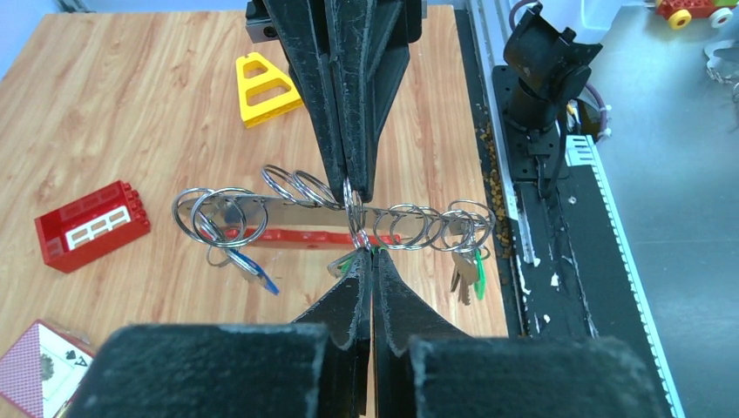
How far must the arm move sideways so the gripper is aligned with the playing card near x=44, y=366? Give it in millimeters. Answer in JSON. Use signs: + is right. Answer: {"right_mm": -315}
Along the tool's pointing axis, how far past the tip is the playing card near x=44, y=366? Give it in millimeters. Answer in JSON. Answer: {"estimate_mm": 28}
